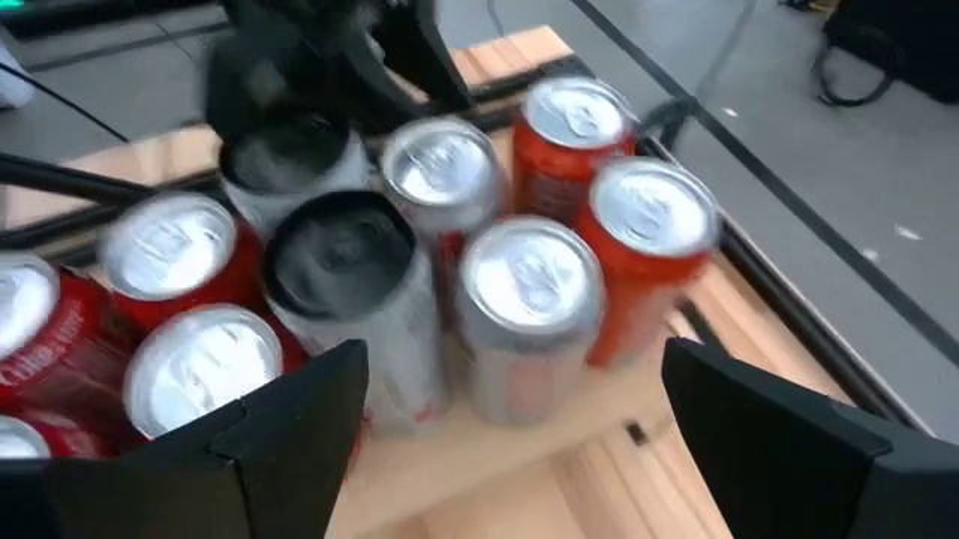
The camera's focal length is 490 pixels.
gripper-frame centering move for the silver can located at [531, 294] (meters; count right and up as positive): (0.013, -0.023)
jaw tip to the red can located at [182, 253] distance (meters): 0.177
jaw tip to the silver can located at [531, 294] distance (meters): 0.092
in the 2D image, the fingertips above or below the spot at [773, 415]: above
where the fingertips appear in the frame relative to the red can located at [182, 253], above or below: below
